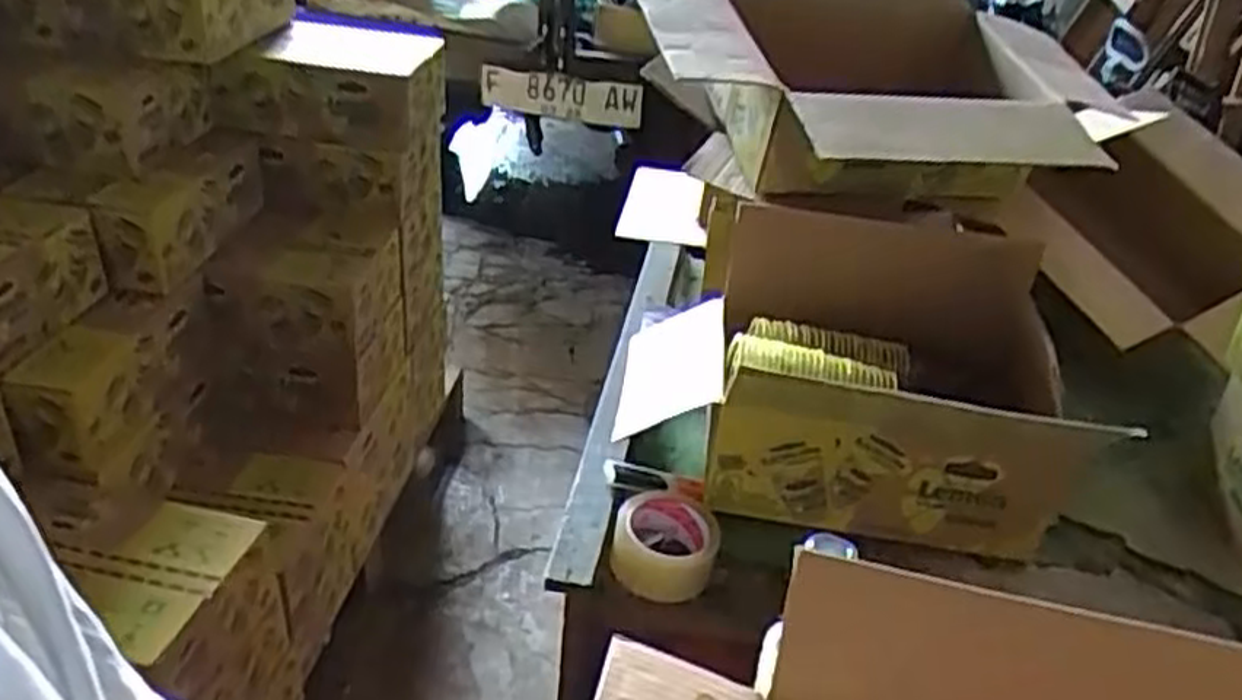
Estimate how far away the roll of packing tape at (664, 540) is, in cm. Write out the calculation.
Edges: (662, 490), (662, 603)
Physical span ≈ 10.9 cm
Span in pixels = 603 − 490 = 113 px
Focal length ≈ 990 px
Distance from the camera = focal length × physical span / span in pixels = 990 × 10.9 / 113 = 95.5 cm
